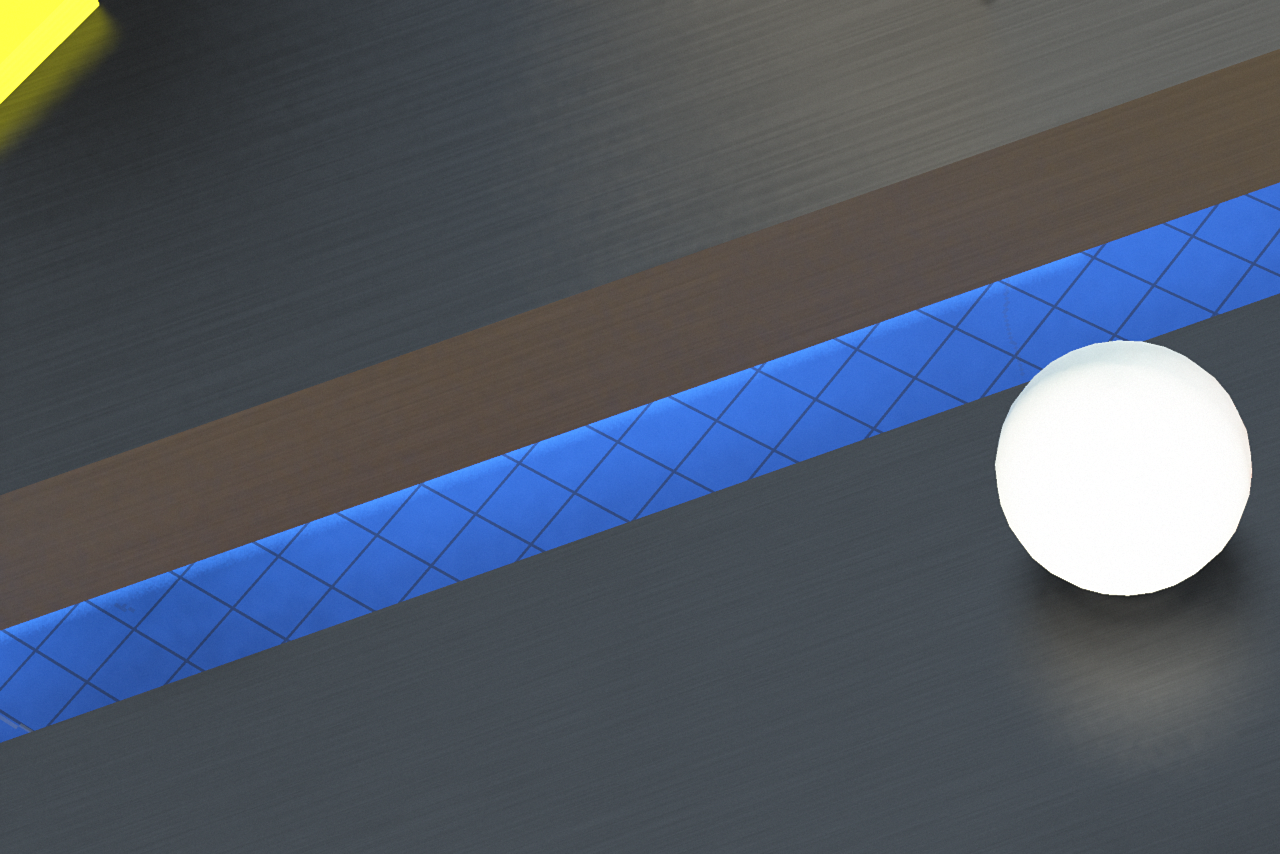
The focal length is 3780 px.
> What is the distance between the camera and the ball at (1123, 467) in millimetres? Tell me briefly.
616 mm or so.
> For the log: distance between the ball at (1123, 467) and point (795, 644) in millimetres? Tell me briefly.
Around 71 mm.
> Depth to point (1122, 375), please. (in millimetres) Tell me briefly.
Around 623 mm.
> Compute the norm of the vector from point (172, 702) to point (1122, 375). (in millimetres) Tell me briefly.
Around 178 mm, point to point.
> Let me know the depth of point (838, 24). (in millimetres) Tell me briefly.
Close to 319 mm.
